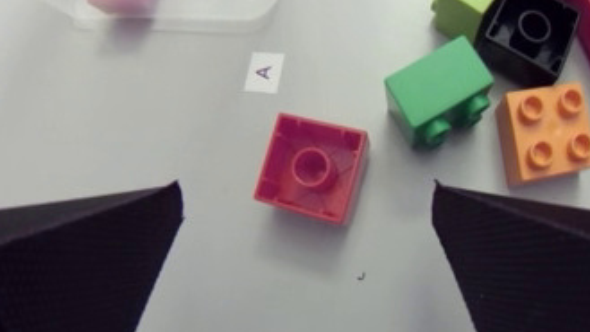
Which object lies further away from the lens, the lone red brick at (309, 167) or the spot at (76, 185)?

The spot at (76, 185)

Which object lies further away from the lens, the spot at (126, 241) or the spot at (101, 31)?

The spot at (101, 31)

Which object lies further away from the lens, the spot at (135, 257) or the spot at (110, 2)?

The spot at (110, 2)

